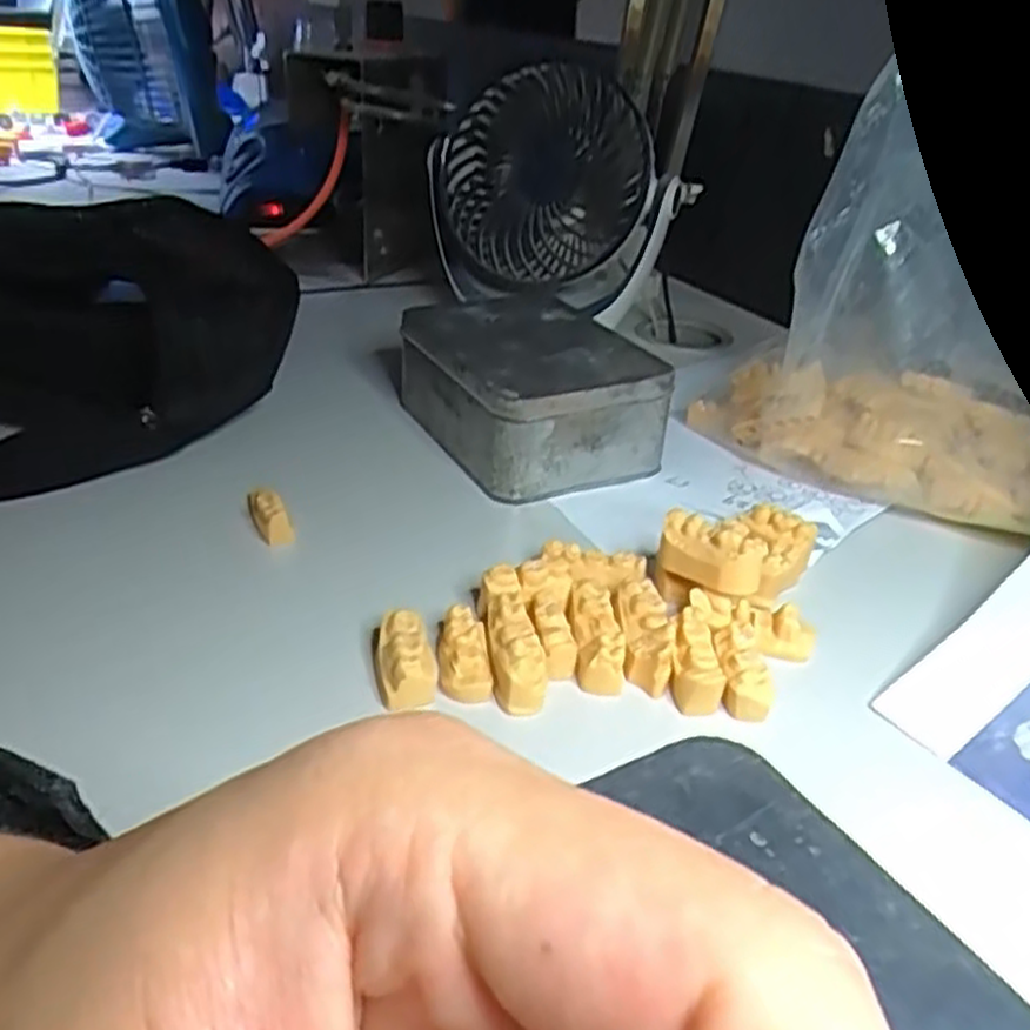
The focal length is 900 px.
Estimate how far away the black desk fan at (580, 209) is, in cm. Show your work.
Edges: (428, 187), (703, 187)
Actual size ≈ 16.8 cm
Size in the image = 703 - 428 = 275 px
Distance from the camera = focal length × actual size / size in the image = 900 × 16.8 / 275 = 55.0 cm
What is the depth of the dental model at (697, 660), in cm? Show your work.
Edges: (703, 592), (689, 716)
Actual size ≈ 4.2 cm
Size in the image = √((703 - 689)² + (716 - 592)²) = 125 px
Distance from the camera = focal length × actual size / size in the image = 900 × 4.2 / 125 = 30.2 cm
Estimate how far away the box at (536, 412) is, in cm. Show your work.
Edges: (400, 399), (671, 399)
Actual size ≈ 13.2 cm
Size in the image = 671 - 400 = 271 px
Distance from the camera = focal length × actual size / size in the image = 900 × 13.2 / 271 = 43.8 cm
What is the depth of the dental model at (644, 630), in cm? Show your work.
Edges: (637, 578), (657, 698)
Actual size ≈ 4.2 cm
Size in the image = √((657 - 637)² + (698 - 578)²) = 122 px
Distance from the camera = focal length × actual size / size in the image = 900 × 4.2 / 122 = 31.0 cm
